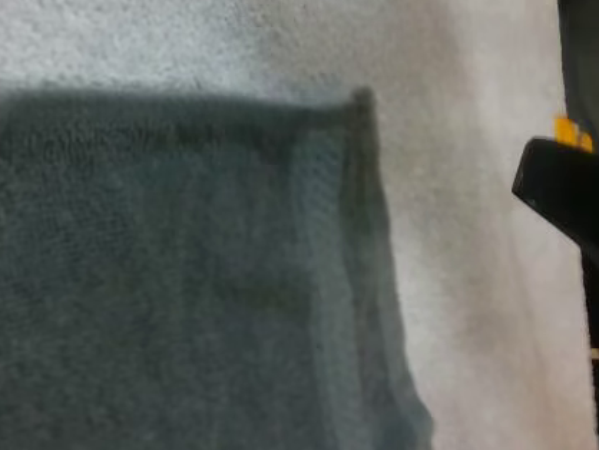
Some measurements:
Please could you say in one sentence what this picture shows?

It shows a blurry close view of a dark, towel-like cloth on a pale surface, with part of a black gripper at the right.

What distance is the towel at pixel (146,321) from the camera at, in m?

0.245

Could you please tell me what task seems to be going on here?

The gripper seems to be handling a piece of cloth, perhaps to fold it or pick it up.

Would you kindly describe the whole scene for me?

A dark grey-green cloth that looks like a towel lies on a pale surface, with one of its corners and a hemmed edge in view. Part of a black gripper with a bit of orange shows at the right edge. The picture is rather blurry.

